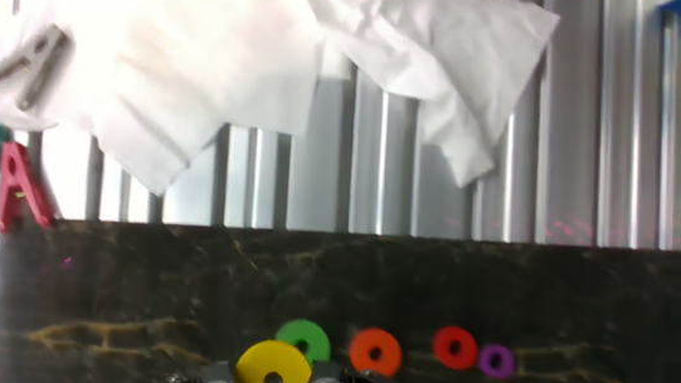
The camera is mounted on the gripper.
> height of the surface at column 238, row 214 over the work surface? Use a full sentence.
Relative to the work surface, the height of the surface at column 238, row 214 is 0.0 inches.
